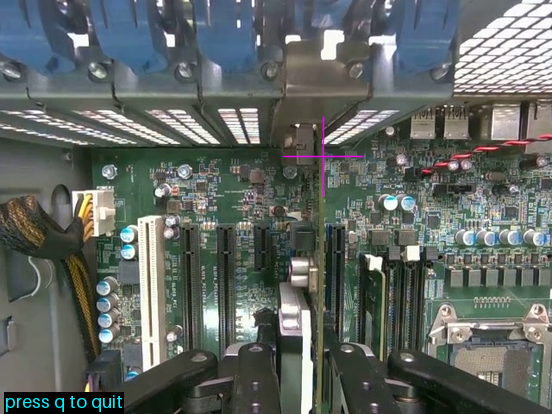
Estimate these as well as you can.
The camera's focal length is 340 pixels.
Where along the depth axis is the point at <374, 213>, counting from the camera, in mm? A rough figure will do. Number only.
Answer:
194
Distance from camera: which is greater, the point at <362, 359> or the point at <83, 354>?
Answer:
point at <83, 354>
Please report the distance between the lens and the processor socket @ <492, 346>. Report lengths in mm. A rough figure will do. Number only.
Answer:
200
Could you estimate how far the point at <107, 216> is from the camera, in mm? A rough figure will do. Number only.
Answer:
179
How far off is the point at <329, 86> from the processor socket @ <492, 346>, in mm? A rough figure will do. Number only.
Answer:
200
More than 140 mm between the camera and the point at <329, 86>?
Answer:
no
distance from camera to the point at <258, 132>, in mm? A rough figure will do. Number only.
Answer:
140
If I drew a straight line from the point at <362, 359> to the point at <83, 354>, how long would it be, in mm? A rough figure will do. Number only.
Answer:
167
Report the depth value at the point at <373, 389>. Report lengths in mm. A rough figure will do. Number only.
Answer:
81
